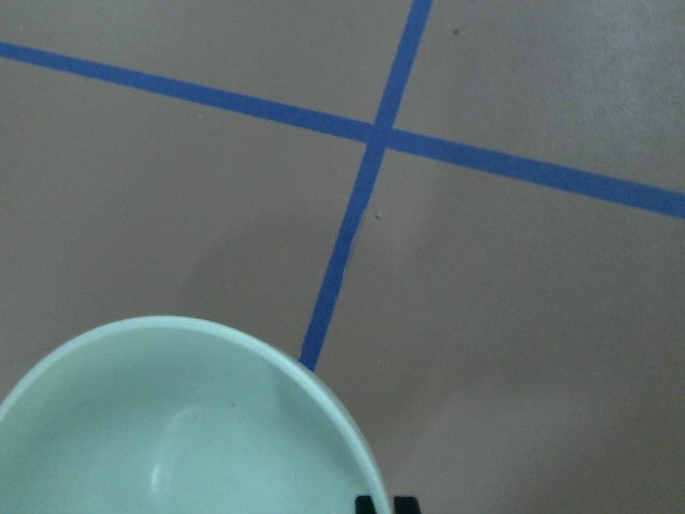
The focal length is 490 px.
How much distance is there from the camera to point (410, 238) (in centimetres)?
23.5

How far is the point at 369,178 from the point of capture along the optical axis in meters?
0.24

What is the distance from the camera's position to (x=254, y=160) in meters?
0.26

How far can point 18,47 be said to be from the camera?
325 mm

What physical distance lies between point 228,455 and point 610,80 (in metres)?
0.23

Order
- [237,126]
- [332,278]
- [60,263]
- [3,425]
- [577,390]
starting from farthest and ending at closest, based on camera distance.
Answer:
[60,263], [237,126], [332,278], [577,390], [3,425]

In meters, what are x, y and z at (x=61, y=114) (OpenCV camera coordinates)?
(-0.175, -0.088, 0.307)

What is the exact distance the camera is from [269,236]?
0.26m

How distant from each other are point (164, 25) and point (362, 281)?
195 mm

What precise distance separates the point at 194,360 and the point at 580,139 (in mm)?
188

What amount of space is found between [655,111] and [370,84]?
0.13 meters

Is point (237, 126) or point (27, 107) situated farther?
point (27, 107)

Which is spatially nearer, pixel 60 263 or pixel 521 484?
pixel 521 484

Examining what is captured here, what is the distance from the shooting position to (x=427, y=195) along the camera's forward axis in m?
0.23

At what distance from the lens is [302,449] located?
0.19 meters

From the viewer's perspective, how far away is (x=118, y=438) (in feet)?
0.64

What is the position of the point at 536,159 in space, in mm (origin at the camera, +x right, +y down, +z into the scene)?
(87, -43, 222)

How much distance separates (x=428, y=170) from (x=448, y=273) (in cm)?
5.0

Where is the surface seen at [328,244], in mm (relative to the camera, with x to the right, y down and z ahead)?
(-7, -5, 247)

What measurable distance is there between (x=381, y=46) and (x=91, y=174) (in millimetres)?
185

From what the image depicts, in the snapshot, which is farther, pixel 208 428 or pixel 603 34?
pixel 603 34

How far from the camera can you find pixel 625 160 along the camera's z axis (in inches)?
8.31

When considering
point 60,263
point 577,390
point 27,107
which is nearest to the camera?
point 577,390
